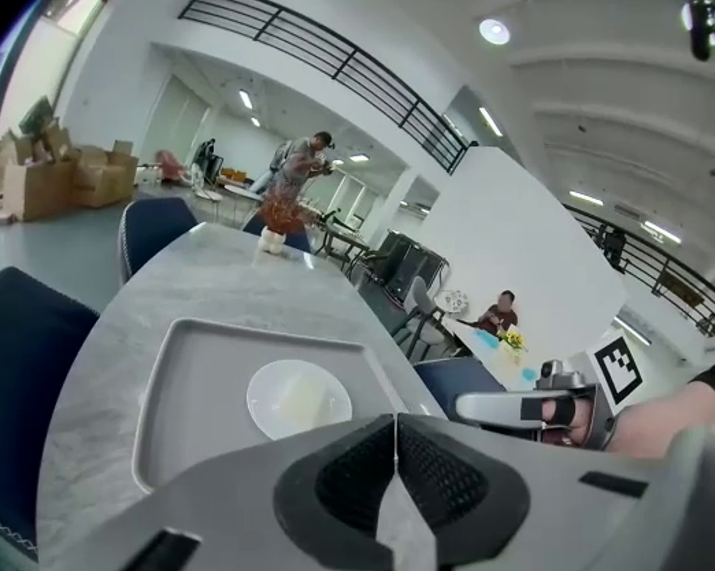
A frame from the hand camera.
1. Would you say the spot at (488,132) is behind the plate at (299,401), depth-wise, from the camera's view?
Yes.
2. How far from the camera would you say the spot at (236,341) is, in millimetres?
327 millimetres.
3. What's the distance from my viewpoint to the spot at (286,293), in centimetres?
The camera is 57.6 centimetres from the spot at (286,293).
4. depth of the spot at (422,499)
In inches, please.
Around 2.5 inches.
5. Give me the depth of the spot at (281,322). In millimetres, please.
Looks like 450 millimetres.
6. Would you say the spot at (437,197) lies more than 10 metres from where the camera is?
No.
